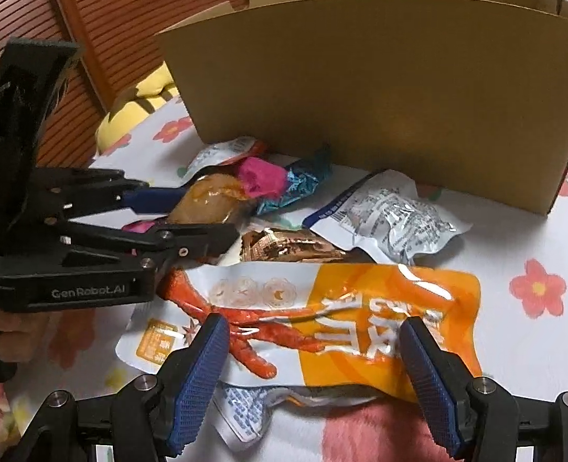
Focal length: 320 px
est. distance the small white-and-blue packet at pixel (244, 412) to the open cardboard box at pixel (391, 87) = 17.4 centimetres
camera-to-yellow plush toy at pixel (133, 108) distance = 59.9 centimetres
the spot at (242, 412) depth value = 11.6 centimetres
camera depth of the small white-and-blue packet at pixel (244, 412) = 11.5 centimetres
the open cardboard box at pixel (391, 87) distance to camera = 15.8 centimetres
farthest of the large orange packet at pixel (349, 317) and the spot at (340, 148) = the spot at (340, 148)
